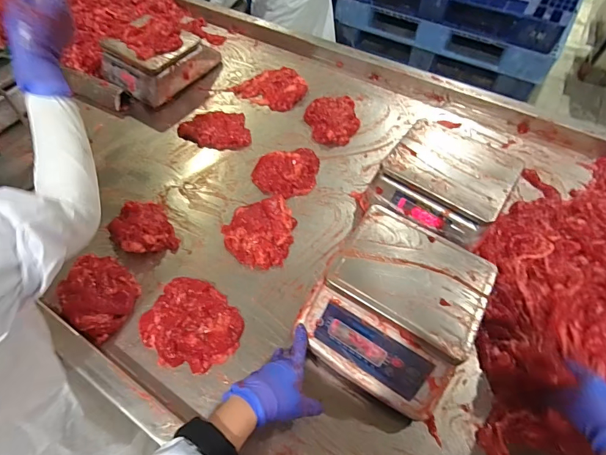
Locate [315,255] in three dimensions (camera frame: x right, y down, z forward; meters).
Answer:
(0.020, 0.054, 0.746)

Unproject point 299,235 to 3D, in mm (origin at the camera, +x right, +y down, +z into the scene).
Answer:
(-11, 14, 777)

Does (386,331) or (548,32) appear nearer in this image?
(386,331)

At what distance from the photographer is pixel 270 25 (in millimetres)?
1176

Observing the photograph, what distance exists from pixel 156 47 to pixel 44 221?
2.261 feet

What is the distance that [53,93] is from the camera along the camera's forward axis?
17.85 inches

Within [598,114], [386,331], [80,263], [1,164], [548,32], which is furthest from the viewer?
[598,114]

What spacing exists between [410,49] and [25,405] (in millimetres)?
2326

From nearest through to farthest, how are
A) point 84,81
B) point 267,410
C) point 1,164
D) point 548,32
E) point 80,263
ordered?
point 267,410 → point 80,263 → point 1,164 → point 84,81 → point 548,32

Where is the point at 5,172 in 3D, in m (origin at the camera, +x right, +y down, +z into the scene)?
(-0.687, -0.127, 0.790)

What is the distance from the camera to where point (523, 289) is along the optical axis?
2.314ft

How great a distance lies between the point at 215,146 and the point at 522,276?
69.0cm

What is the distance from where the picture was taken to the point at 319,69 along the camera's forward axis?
108.8cm

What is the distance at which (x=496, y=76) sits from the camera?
2.008 metres

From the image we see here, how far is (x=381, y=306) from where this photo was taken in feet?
1.791

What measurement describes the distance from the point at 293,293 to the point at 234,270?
0.118 meters

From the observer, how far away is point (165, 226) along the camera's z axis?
723 millimetres

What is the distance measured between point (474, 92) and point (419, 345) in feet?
2.426

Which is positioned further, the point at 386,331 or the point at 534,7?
the point at 534,7

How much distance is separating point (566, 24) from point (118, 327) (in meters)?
2.214

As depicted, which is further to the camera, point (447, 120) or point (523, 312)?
point (447, 120)

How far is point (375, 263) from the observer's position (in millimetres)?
581

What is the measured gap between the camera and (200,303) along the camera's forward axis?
0.644 meters
